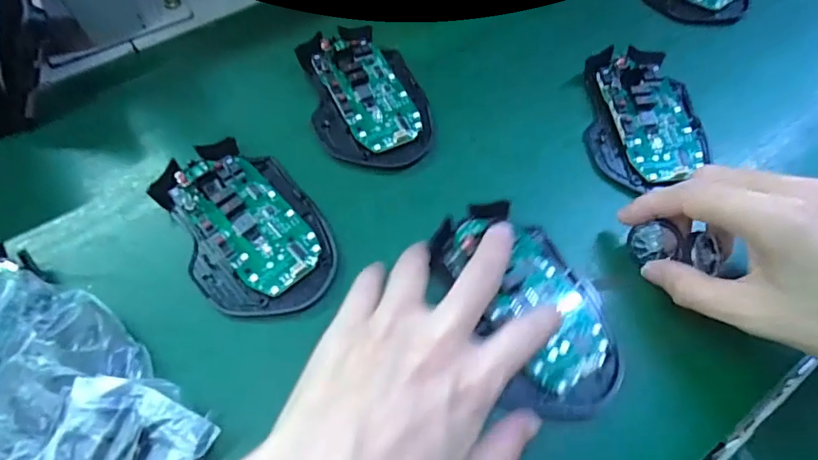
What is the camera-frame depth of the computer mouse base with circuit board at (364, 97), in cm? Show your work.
Edge pixels: (367, 25), (368, 168)
Real size across the view ≈ 9.2 cm
Apparent size = sqrt((368 - 367)^2 + (168 - 25)^2) = 143 px
Focal length ≈ 490 px
Distance from the camera = focal length * real size / apparent size = 490 * 9.2 / 143 = 31.5 cm
